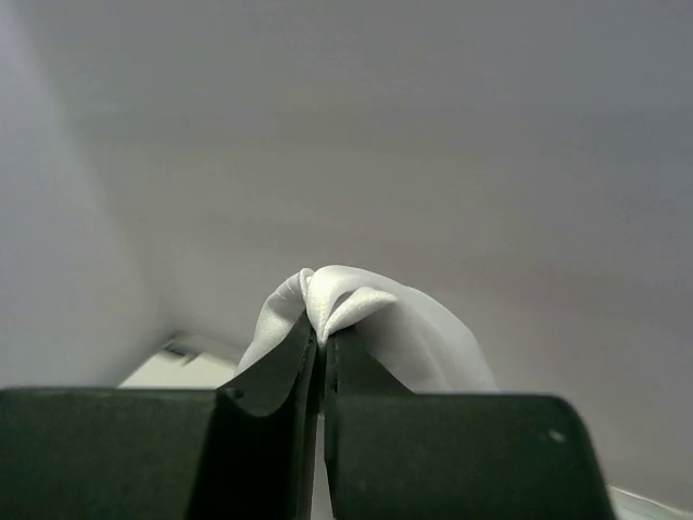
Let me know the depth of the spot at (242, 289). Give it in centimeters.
83.0 centimeters.
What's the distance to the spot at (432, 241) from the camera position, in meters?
0.565 meters.
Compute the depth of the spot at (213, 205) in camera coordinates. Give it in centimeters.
73.5 centimeters.
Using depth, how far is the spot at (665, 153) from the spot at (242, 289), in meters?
0.682 meters.
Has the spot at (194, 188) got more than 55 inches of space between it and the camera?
Nope.
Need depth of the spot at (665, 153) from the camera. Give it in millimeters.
393 millimeters.
